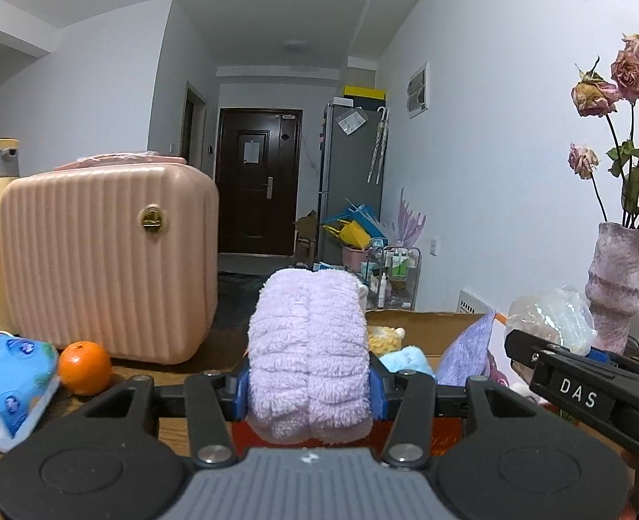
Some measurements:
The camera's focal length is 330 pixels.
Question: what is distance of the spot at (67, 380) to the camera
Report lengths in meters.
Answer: About 0.243 meters.

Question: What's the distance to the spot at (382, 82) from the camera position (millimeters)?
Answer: The depth is 2910 millimeters.

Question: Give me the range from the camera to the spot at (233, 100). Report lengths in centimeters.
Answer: The depth is 418.3 centimeters.

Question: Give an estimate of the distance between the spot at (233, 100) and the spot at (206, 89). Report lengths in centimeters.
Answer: About 69.4 centimeters, straight-line.

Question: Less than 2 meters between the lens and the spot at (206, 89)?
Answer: no

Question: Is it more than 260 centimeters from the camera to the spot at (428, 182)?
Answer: no

